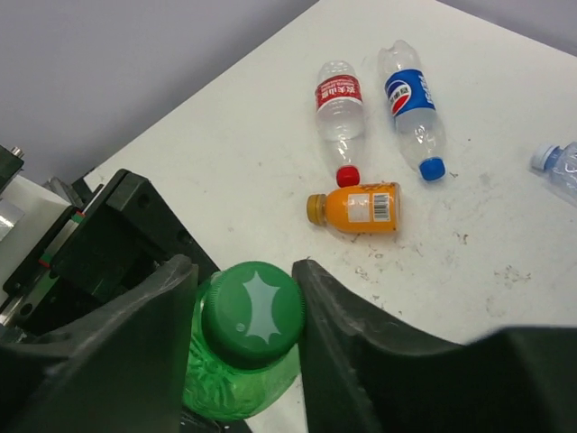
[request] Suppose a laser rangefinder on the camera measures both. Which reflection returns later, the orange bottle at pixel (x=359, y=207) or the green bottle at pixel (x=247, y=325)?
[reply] the orange bottle
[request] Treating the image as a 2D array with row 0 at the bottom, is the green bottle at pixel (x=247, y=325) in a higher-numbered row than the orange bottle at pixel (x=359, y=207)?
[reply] no
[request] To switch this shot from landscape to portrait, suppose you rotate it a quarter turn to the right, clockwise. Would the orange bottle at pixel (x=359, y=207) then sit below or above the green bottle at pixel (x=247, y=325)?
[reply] below
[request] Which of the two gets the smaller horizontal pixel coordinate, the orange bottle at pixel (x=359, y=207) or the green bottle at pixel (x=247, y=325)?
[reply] the green bottle
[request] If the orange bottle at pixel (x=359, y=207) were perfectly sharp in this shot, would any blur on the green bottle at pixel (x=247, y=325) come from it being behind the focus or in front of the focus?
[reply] in front of the focus
